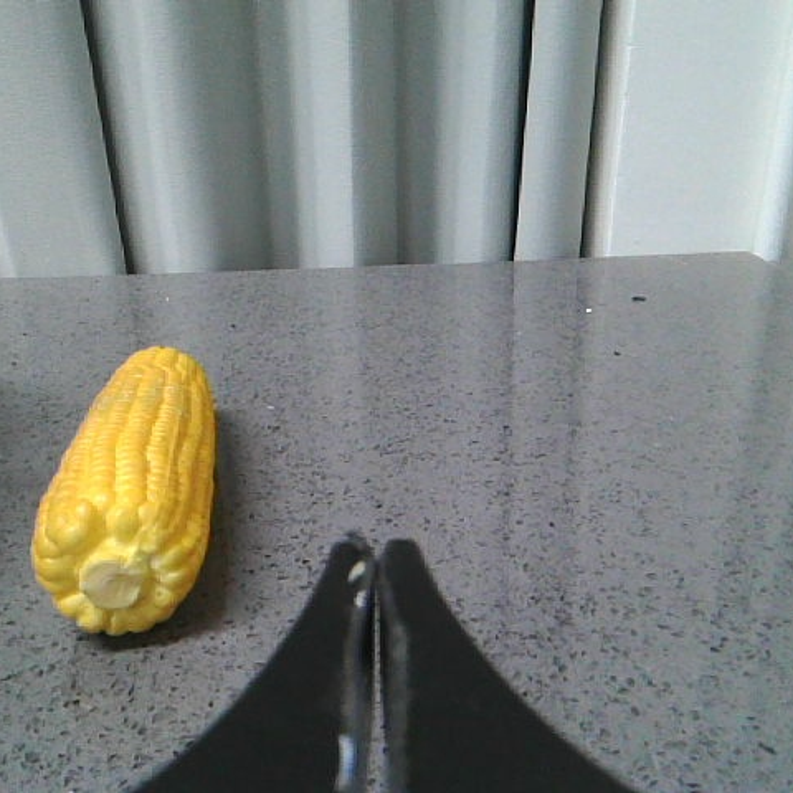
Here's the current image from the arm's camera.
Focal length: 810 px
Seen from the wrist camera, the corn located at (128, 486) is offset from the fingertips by 7.0 centimeters left.
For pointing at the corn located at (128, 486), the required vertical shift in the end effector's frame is down.
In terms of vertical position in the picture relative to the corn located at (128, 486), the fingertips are further down.
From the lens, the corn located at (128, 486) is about 23.4 centimeters away.
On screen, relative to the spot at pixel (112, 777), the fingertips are higher.
